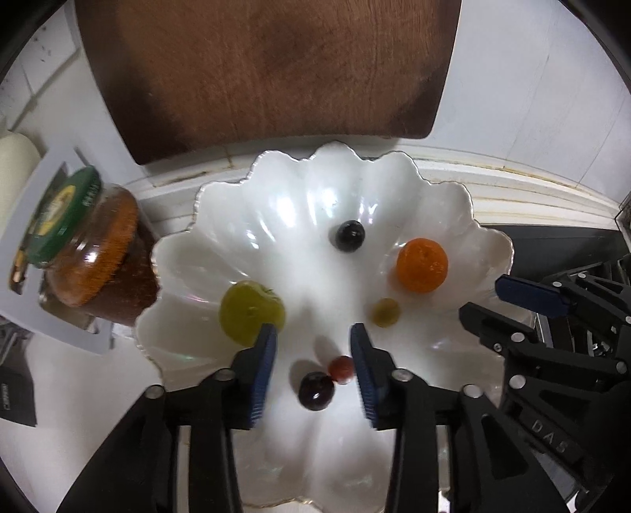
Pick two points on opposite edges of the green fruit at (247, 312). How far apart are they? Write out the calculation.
True size ~ 4.5 cm
Opposite edges: (221, 327), (277, 296)
Size in the image = sqrt((277 - 221)**2 + (327 - 296)**2) = 64 px
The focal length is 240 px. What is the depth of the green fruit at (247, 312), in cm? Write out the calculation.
Depth = focal length * true size / size in the image = 240 * 4.5 / 64 = 16.9 cm
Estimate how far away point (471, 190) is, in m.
0.253
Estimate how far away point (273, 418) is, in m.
0.152
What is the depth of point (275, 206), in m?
0.215
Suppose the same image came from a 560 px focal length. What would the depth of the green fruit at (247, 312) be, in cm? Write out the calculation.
Depth = focal length * true size / size in the image = 560 * 4.5 / 64 = 39.4 cm
